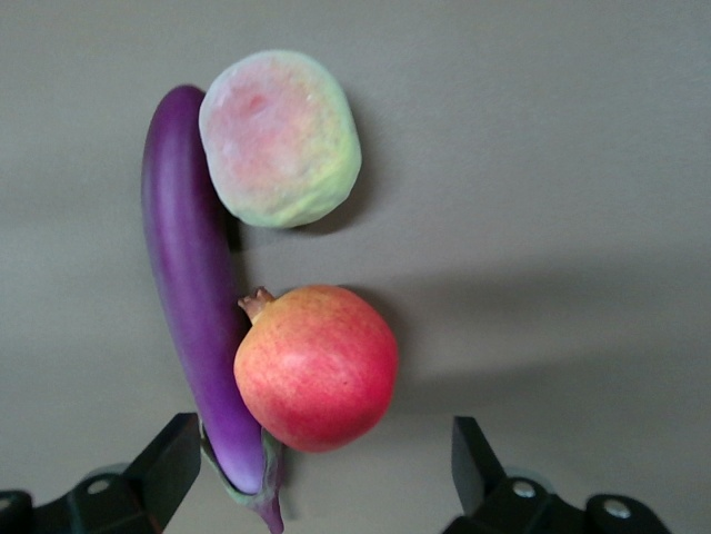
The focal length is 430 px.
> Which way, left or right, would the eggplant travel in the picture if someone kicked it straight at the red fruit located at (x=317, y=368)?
Right.
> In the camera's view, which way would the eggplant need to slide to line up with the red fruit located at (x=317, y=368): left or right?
Right.
